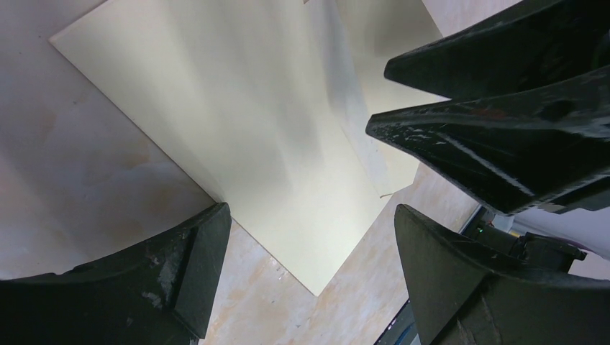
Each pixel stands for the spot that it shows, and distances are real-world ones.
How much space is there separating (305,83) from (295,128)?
0.95 inches

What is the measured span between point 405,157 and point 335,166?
9.4 cm

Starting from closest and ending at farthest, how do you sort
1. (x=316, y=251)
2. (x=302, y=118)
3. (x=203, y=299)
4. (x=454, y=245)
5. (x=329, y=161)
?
1. (x=454, y=245)
2. (x=203, y=299)
3. (x=302, y=118)
4. (x=329, y=161)
5. (x=316, y=251)

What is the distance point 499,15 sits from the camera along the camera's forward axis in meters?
0.14

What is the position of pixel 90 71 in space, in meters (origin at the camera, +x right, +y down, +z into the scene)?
(-0.070, -0.032, 0.098)

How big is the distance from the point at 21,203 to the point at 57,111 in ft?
0.10

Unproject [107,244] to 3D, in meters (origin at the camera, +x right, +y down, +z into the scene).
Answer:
(-0.079, 0.028, 0.120)

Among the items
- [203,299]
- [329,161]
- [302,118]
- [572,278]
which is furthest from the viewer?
[329,161]

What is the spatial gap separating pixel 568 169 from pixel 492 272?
0.246 feet

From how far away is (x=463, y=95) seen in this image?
0.17m

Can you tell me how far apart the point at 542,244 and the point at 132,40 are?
531mm

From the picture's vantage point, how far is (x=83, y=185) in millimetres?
108

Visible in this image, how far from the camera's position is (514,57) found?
142 mm

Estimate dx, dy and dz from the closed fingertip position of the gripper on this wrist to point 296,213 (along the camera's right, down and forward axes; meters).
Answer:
(-0.009, 0.006, 0.043)

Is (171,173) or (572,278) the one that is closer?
(572,278)

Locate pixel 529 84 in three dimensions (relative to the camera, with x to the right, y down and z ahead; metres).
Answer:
(0.108, -0.043, 0.151)

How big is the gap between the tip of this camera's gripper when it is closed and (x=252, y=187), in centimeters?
3.4

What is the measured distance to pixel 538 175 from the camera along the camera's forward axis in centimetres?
12.9

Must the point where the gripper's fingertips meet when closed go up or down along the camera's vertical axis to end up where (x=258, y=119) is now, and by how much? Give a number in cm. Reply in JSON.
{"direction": "up", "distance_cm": 4.5}

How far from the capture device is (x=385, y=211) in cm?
27.9

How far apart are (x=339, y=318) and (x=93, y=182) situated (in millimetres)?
246

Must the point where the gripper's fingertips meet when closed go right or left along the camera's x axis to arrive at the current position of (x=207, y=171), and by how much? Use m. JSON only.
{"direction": "left", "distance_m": 0.046}

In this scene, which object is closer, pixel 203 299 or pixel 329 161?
pixel 203 299

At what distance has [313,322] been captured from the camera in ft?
0.84

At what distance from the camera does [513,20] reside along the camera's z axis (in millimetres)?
130

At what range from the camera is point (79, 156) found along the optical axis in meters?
0.10

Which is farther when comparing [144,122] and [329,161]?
[329,161]
